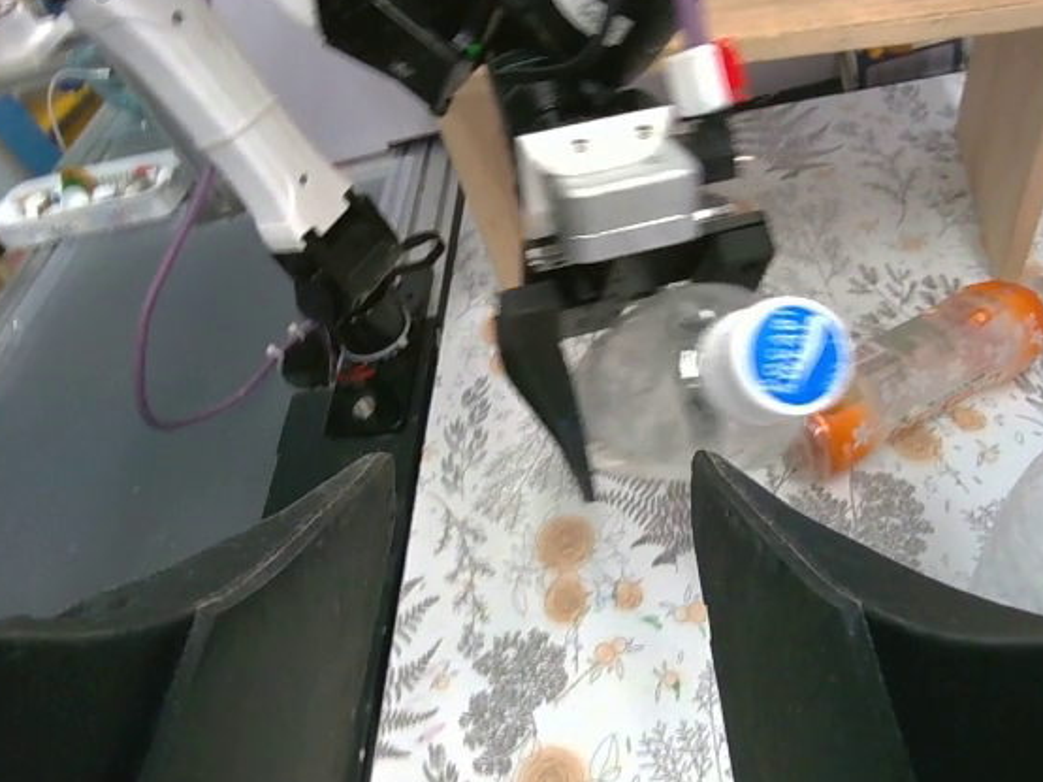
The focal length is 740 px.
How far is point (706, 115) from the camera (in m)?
0.221
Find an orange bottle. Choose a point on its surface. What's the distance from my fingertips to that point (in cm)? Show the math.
Where the fingertips would meet: at (541, 469), depth ≈ 14.9 cm
Orange bottle: at (976, 338), depth ≈ 45.1 cm
Forward = object depth - fingertip depth = 45.1 - 14.9 = 30.2 cm
Right of the fingertips ≈ 26.4 cm
Down from the fingertips ≈ -4.1 cm
Total distance = √(forward² + right² + down²) = √(30.2² + 26.4² + (-4.1)²) = 40.3 cm
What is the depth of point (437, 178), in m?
0.809
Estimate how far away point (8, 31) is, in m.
1.133
